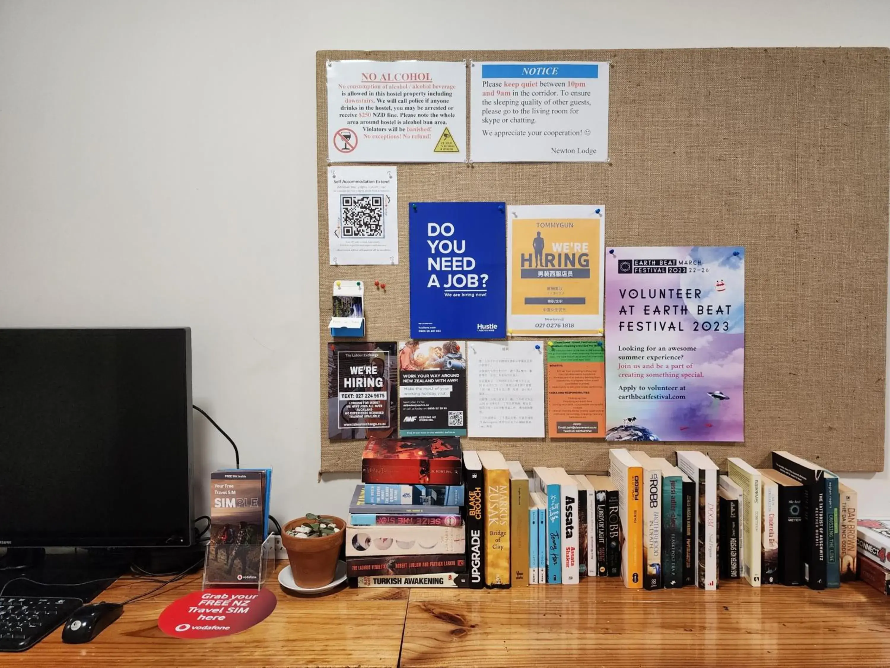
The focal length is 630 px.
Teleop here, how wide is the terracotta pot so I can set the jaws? 0.115 meters
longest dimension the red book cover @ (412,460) 0.176 meters
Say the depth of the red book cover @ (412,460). 1.127 meters
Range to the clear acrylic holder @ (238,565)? 1.120 meters
